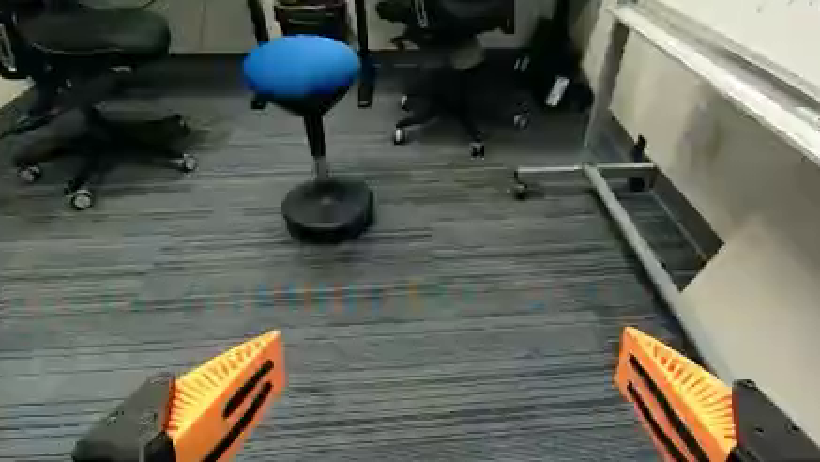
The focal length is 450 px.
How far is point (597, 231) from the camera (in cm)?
156.4
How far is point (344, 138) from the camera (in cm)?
207.1
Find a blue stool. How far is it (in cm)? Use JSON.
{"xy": [301, 76], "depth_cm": 115.6}
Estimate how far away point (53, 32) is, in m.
1.44
